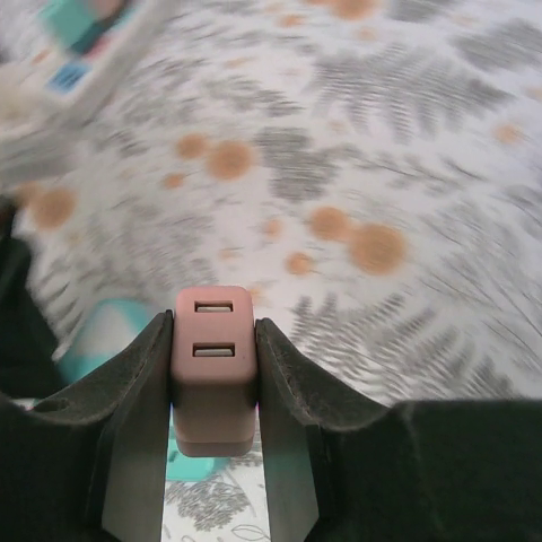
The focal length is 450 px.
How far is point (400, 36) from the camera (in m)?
0.39
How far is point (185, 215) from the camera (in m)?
0.38
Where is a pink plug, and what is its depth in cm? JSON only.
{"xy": [215, 372], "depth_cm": 12.2}
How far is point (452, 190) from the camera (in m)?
0.32
